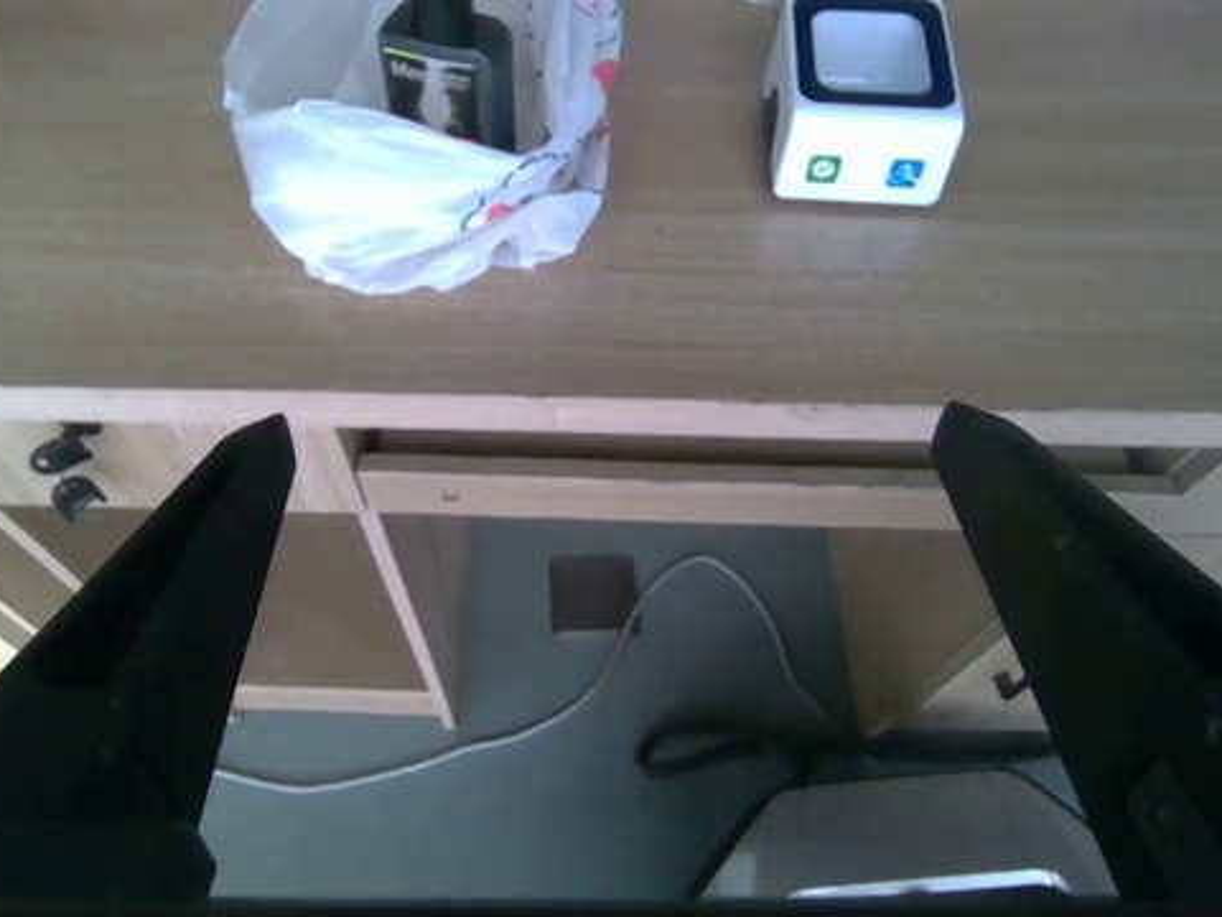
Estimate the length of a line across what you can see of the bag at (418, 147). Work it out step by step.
True span ≈ 19.5 cm
Edges: (240, 147), (609, 147)
Apparent span = 609 - 240 = 369 px
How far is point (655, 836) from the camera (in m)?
0.945
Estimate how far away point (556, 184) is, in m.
0.432
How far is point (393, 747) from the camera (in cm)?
101.0
